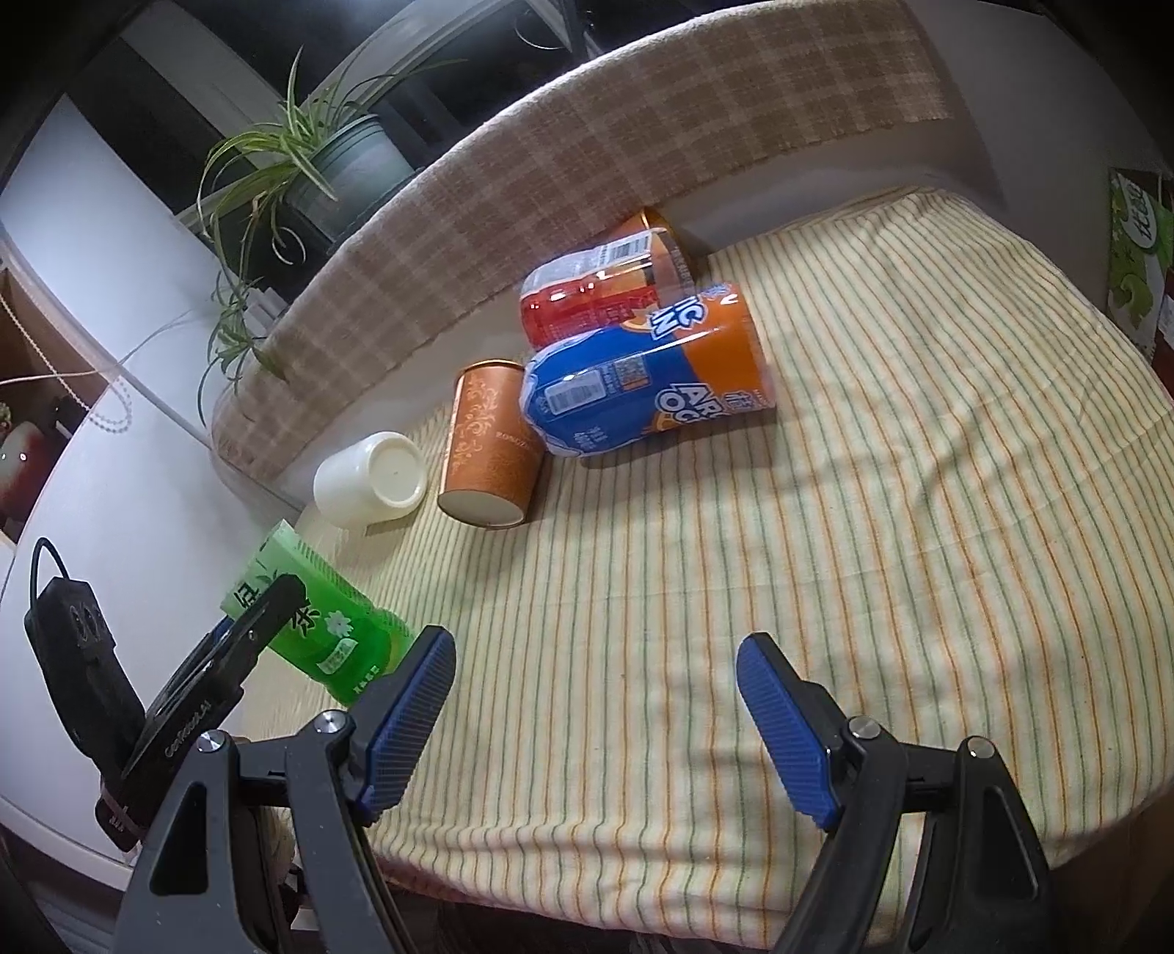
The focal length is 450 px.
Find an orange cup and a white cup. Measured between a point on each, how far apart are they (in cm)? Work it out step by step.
Orange cup: pixel (495, 452), depth ~ 24.6 cm
White cup: pixel (373, 481), depth ~ 31.6 cm
Gap across the image ~ 11.4 cm
Depth gap = 31.6 - 24.6 = 7.0 cm
Distance = sqrt(gap across the image**2 + depth gap**2) = sqrt(11.4**2 + 7.0**2) = 13.4 cm
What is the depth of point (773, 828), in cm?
11.7
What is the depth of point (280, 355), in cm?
39.4
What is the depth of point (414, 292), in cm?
35.5
